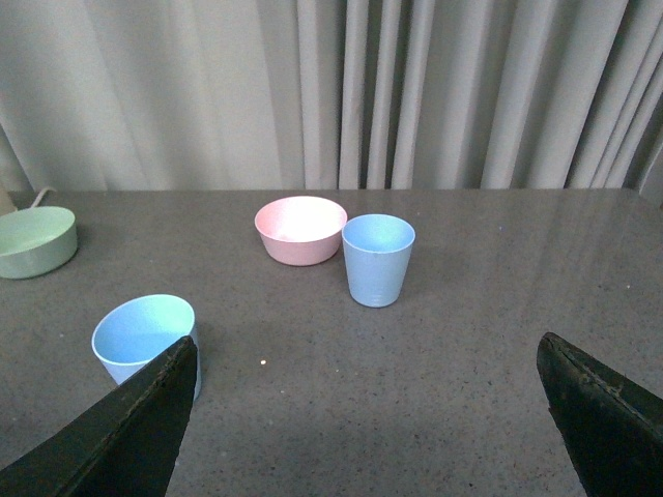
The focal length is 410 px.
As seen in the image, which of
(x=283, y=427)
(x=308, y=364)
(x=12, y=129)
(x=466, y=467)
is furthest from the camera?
(x=12, y=129)

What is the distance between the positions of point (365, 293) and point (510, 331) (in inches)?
6.08

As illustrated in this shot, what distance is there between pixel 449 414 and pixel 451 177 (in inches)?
18.49

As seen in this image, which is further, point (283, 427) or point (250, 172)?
point (250, 172)

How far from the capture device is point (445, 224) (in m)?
0.61

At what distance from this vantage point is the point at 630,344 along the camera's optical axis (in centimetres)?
40.9

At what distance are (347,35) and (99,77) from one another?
0.38 m

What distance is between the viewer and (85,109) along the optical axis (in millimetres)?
649

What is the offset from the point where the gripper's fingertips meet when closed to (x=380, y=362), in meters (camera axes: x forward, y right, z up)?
(0.291, 0.038, -0.082)

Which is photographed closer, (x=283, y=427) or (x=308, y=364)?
(x=283, y=427)

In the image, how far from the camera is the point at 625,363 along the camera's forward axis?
0.39 meters

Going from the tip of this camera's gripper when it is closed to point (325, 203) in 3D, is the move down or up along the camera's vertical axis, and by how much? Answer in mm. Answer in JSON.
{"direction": "up", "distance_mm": 93}

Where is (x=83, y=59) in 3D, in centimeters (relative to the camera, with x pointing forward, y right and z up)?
(60.3, -36.7, 28.6)

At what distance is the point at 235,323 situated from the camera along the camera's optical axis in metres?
0.44

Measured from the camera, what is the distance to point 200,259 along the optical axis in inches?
21.20

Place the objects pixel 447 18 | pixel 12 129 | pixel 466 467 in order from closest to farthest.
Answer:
pixel 466 467
pixel 447 18
pixel 12 129

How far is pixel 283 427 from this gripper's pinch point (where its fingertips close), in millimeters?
268

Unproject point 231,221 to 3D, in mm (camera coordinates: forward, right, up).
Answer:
(626, -152, 49)

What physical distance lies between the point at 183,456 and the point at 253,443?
53mm

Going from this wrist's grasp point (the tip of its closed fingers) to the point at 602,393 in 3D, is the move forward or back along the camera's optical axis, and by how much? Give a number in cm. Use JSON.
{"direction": "back", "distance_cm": 2.3}

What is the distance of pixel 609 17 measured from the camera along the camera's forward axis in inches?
21.23

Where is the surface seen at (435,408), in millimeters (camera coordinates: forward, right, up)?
(349, 88, -132)

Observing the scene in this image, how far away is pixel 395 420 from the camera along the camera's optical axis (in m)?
0.34

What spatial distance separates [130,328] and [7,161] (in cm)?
56.9

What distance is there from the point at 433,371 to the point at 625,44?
538 mm

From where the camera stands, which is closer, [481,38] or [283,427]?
[283,427]

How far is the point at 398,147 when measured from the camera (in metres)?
0.68
